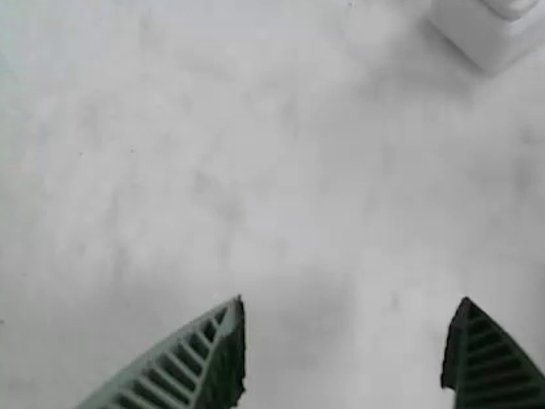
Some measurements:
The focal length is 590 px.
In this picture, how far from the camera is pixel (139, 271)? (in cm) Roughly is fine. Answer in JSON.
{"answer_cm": 17}
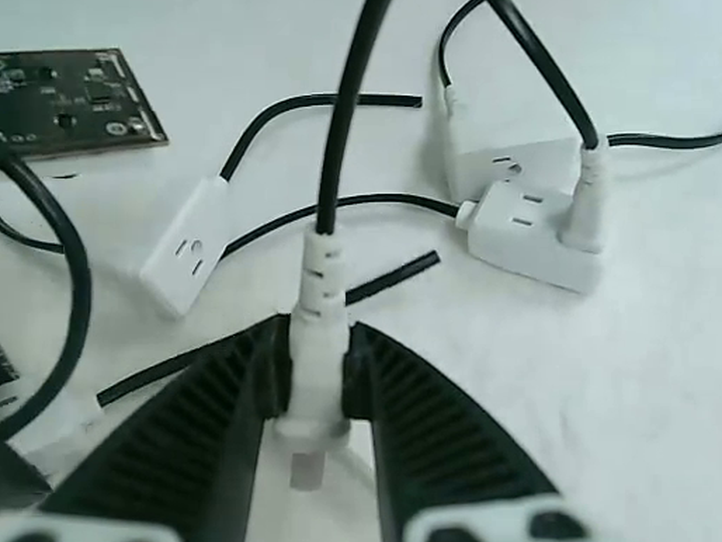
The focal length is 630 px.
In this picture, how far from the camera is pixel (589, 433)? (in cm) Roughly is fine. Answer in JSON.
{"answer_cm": 20}
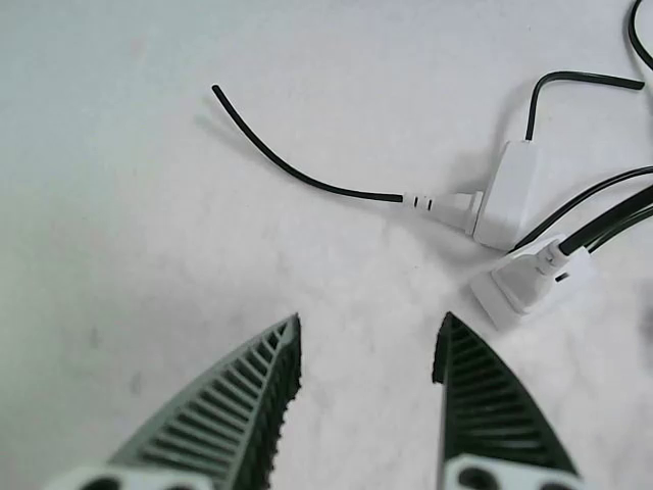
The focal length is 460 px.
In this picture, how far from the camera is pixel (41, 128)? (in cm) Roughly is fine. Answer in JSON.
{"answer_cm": 27}
